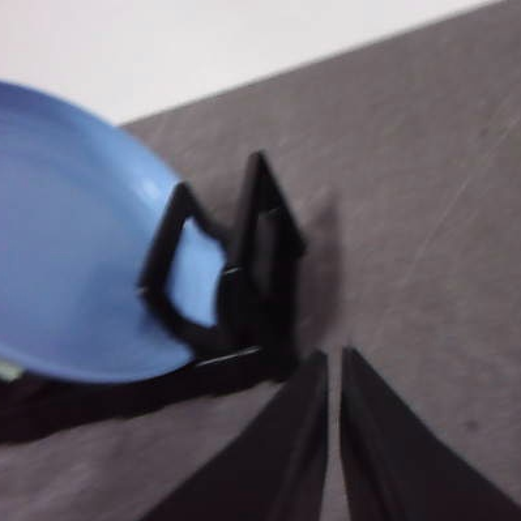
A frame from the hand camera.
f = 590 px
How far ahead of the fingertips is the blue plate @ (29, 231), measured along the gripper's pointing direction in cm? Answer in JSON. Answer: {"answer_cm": 19.9}
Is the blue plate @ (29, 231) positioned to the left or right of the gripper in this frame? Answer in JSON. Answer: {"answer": "left"}
